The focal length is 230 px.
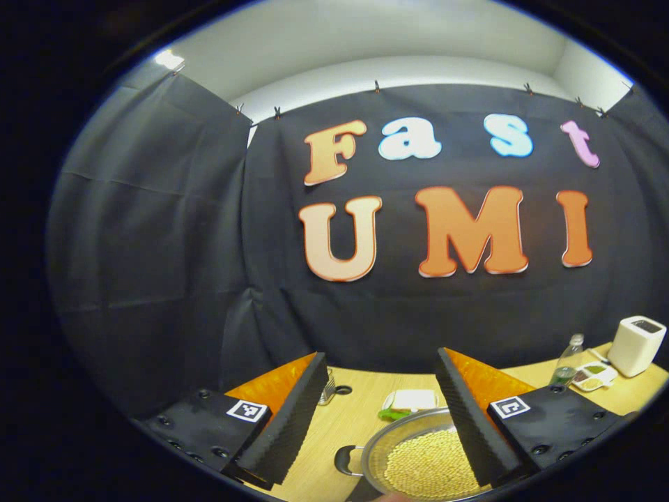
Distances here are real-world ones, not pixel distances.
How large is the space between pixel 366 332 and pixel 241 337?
19.20 inches

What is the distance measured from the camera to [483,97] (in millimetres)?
563

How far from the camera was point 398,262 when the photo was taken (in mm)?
684

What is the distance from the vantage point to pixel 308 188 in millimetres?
888

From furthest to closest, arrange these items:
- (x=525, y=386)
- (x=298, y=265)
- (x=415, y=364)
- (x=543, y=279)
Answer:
1. (x=298, y=265)
2. (x=415, y=364)
3. (x=543, y=279)
4. (x=525, y=386)

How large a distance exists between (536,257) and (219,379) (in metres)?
1.167

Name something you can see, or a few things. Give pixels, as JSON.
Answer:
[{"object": "white box-shaped appliance", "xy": [635, 345]}, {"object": "wooden table", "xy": [346, 425]}, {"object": "black loop handle", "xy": [346, 460]}, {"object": "shallow silver pot", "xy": [424, 457]}]

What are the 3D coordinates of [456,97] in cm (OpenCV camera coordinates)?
(47.3, -76.1, 62.6)

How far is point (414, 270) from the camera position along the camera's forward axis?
0.658m

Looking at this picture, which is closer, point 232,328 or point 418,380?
point 418,380

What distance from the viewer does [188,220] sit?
72.6 centimetres

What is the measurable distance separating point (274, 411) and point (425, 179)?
29.85 inches

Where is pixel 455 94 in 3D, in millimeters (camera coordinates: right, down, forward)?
(477, -788, 629)

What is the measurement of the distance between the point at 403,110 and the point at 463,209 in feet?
1.848

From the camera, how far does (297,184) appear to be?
920 mm

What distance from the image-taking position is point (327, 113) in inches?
35.71

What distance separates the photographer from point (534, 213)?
472 mm

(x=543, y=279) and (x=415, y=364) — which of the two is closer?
(x=543, y=279)
